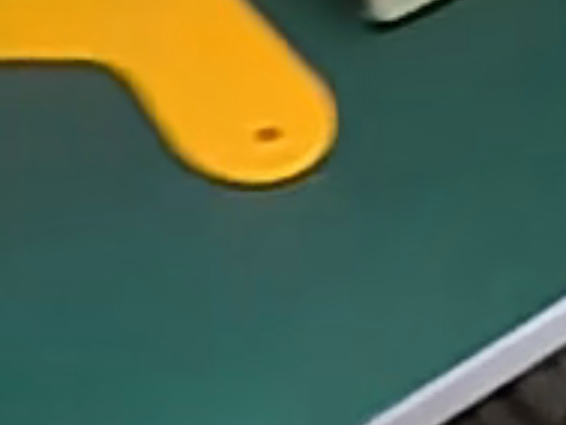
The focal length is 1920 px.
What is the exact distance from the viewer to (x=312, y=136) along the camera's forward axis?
443 millimetres

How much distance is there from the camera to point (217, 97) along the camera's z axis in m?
0.44

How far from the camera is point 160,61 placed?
44.7 centimetres

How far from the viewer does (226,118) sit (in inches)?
17.34

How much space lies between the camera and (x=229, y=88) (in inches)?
17.51

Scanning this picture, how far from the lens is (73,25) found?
17.74 inches

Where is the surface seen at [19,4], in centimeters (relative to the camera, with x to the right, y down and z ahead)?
(-6.2, -4.9, 45.2)

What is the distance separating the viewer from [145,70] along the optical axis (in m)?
0.45

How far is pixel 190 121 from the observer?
1.439 ft

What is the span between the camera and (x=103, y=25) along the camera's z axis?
0.45 metres
